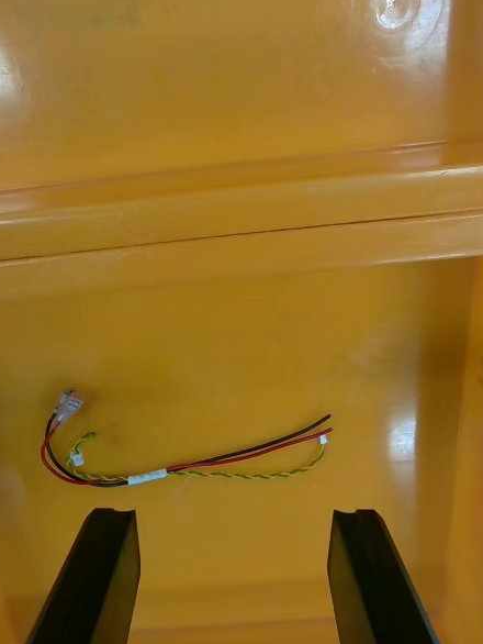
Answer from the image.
<question>Please report the distance between the lens and pixel <258, 169>. [centimeters]</question>
<answer>~19.2 centimetres</answer>
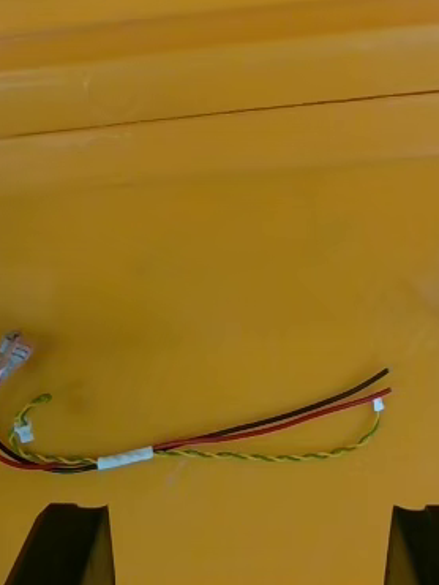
<question>Please report the distance between the lens and pixel <278, 119>. [centimeters]</question>
<answer>~14.2 centimetres</answer>
